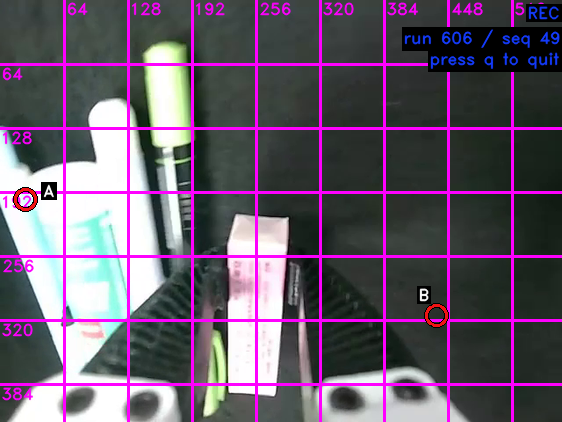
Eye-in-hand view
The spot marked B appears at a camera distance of 0.150 m.
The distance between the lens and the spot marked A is 0.126 m.
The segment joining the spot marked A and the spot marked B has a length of 0.148 m.
